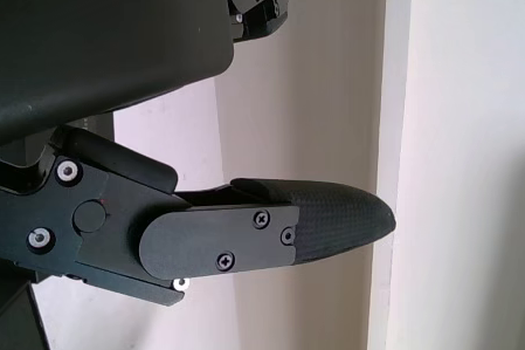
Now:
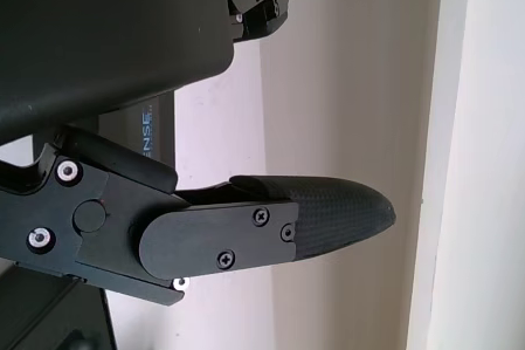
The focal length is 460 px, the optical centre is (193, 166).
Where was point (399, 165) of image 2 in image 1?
[353, 163]
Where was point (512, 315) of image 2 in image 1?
[466, 304]
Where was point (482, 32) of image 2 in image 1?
[427, 31]
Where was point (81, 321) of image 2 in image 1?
[13, 348]
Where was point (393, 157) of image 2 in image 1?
[347, 155]
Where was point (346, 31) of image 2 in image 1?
[297, 32]
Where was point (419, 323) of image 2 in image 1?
[378, 317]
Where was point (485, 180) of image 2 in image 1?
[436, 175]
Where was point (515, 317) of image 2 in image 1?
[468, 306]
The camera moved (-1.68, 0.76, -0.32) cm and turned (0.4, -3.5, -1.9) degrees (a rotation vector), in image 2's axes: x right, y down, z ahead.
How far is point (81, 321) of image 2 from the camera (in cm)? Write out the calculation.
In image 1: (13, 348)
Lens distortion: small
Without the rotation = (13, 348) rotated by (-0.4, 3.5, 1.9) degrees = (38, 342)
Shift in x = 38 - 81 = -43 px
Pixels from centre = 38 - 193 = -155 px
Depth = (focal length * move right - pixels from centre * move ahead) / shift = (460 * (-1.68) - (-155) * (-0.32)) / (-43) = (-772.8 - 49.6) / (-43) = -822.4 / (-43) = 19.1 cm
